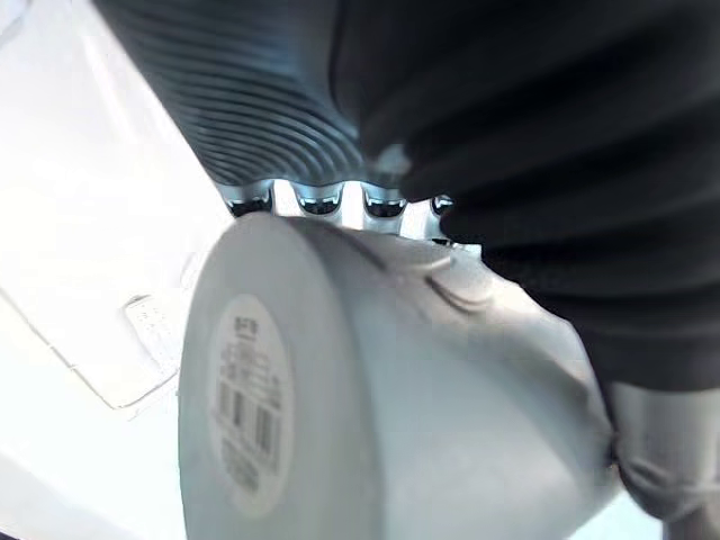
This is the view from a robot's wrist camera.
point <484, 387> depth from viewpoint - 71 millimeters.
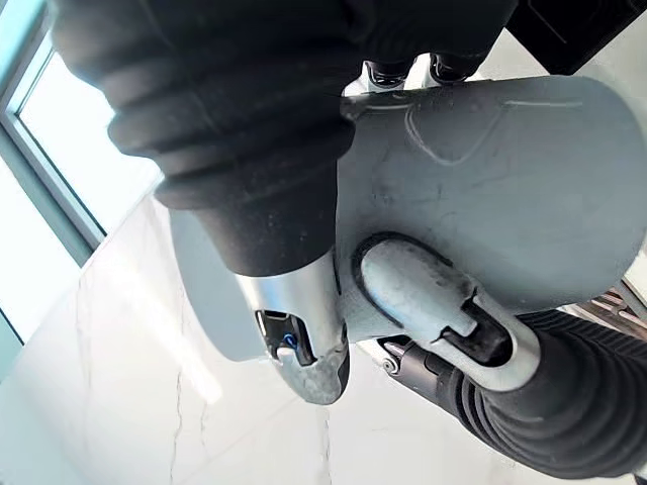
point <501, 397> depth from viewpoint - 78 millimeters.
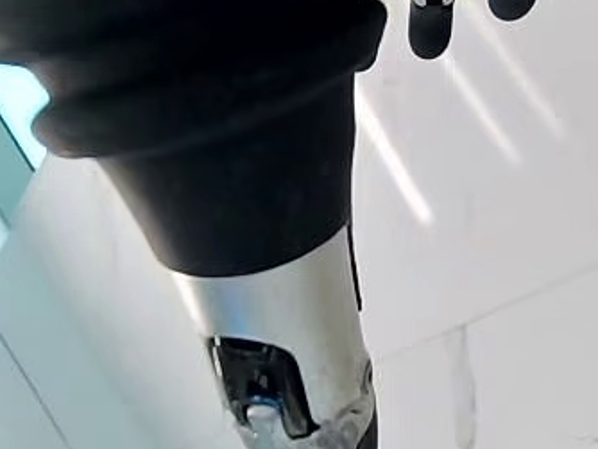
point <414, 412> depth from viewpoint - 891 millimeters.
